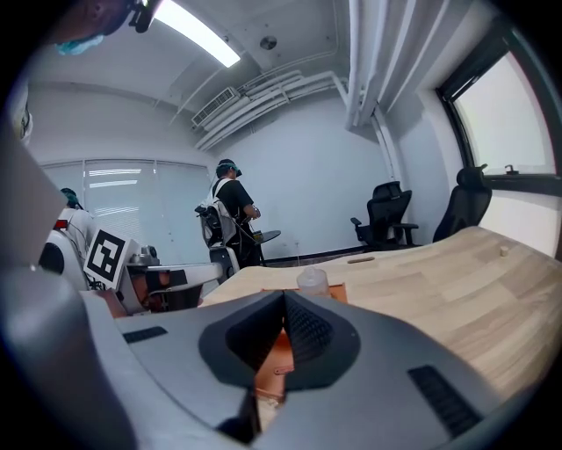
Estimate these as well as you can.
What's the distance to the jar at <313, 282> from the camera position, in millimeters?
Looks like 257 millimeters.
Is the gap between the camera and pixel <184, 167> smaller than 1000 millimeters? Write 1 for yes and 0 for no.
0
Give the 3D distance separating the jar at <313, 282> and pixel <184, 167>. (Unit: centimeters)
Around 274.7 centimeters, point to point.
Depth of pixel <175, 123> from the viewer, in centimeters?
Estimated at 172.4 centimeters.
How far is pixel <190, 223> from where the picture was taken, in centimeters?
I'd say 194.8 centimeters.
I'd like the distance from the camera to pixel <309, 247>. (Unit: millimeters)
Pixel <309, 247> sits about 2299 millimeters away.
